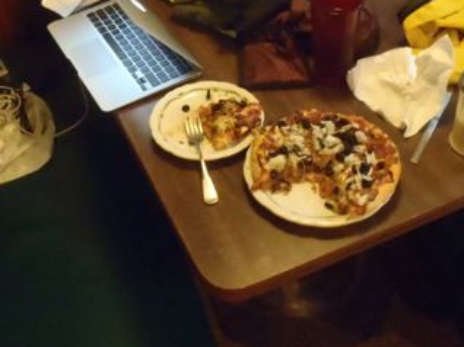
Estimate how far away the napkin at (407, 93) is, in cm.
130.7
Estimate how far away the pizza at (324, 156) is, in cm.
116.7
